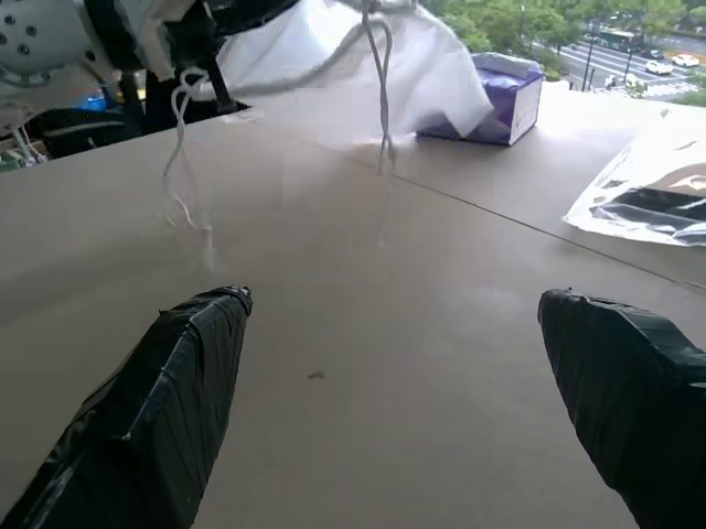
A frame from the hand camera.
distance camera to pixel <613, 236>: 13.5 inches
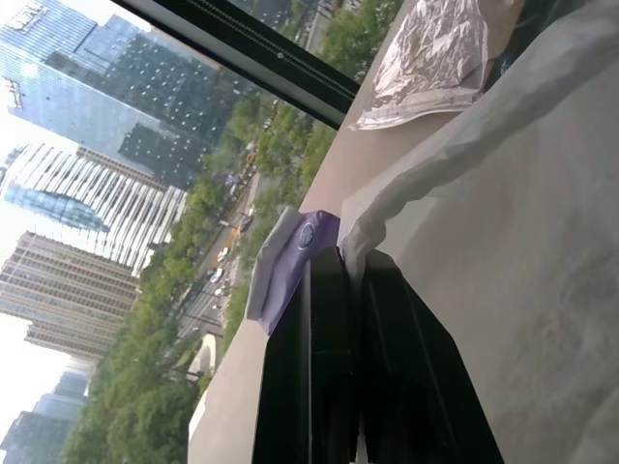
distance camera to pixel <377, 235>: 3.1 inches
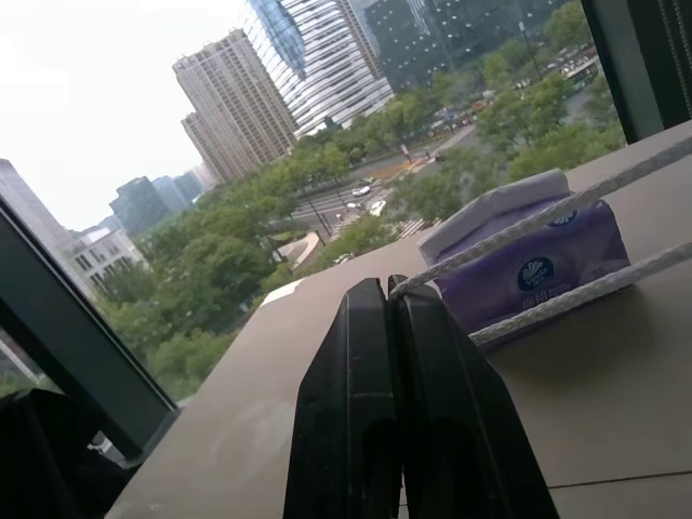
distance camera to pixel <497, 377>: 2.7 inches
